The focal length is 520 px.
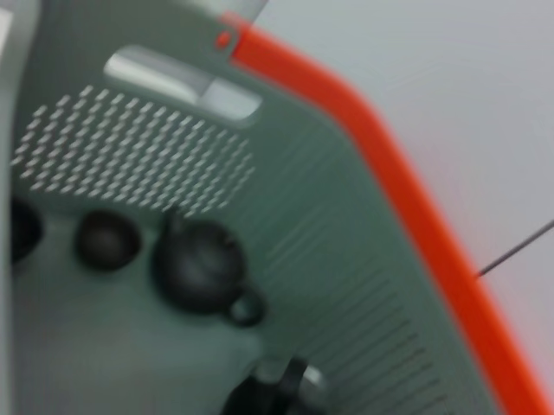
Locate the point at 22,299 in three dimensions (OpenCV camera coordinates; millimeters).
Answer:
(-162, 55, 330)

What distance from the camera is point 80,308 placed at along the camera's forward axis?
352mm

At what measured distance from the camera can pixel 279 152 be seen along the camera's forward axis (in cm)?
40.0

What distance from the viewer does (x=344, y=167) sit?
396mm

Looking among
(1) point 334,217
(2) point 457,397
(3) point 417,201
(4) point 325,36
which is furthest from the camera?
(4) point 325,36

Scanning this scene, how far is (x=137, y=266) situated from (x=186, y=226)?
4.8 centimetres

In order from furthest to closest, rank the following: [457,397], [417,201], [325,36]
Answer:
[325,36] → [417,201] → [457,397]

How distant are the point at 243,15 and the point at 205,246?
33.5 centimetres

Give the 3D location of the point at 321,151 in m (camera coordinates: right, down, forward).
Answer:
(0.030, -0.045, 0.396)

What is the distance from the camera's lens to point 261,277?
45.3 centimetres

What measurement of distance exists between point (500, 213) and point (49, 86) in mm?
288

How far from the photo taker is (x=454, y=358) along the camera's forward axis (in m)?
0.31

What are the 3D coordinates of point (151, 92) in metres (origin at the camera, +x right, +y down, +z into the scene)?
(-0.082, -0.074, 0.331)

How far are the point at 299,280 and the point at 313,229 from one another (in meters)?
0.04

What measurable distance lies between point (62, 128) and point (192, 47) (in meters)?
0.10

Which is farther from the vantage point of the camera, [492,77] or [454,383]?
[492,77]

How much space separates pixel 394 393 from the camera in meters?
0.34

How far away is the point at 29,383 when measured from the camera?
11.90 inches

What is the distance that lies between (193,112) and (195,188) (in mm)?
75

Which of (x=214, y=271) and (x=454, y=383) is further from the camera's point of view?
(x=214, y=271)

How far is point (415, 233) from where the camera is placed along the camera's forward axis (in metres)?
0.35

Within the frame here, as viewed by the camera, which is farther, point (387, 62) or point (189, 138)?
point (387, 62)

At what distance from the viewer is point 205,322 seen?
0.41 meters
